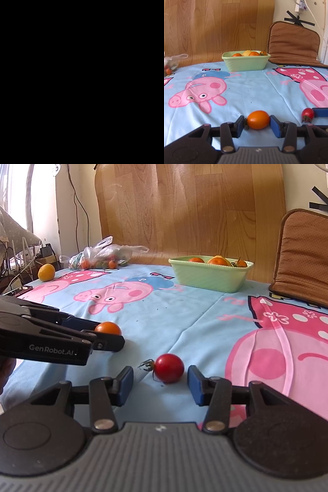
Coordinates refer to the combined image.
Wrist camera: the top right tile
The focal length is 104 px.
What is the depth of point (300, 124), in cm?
16.4
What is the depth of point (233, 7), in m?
0.366
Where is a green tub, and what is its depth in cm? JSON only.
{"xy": [246, 61], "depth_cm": 32.5}
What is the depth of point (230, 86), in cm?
25.4
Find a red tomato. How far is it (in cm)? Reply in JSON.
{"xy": [307, 113], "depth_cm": 16.0}
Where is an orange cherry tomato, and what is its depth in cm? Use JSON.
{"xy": [258, 120], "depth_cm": 14.2}
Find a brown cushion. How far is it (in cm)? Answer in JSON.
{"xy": [295, 44], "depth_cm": 54.1}
